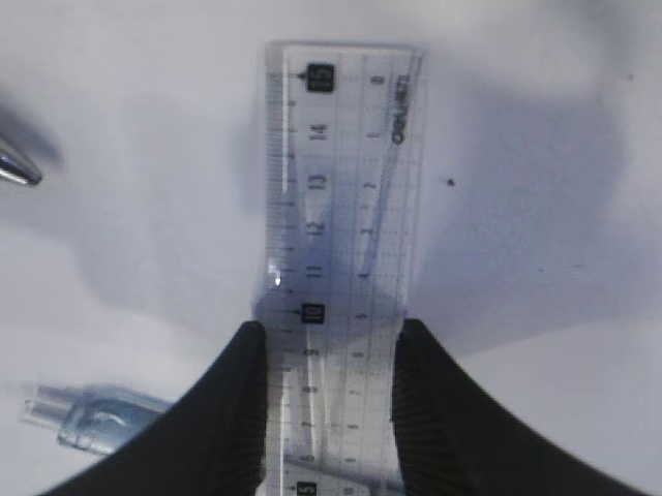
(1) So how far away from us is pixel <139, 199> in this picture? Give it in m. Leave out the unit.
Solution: 0.110
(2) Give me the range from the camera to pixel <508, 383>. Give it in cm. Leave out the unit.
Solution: 13.1
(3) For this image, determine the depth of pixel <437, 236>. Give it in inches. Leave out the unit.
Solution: 4.4
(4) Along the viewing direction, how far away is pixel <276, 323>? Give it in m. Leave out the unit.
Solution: 0.117
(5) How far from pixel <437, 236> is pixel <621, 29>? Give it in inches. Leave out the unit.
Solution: 2.0
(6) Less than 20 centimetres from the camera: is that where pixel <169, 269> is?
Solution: yes
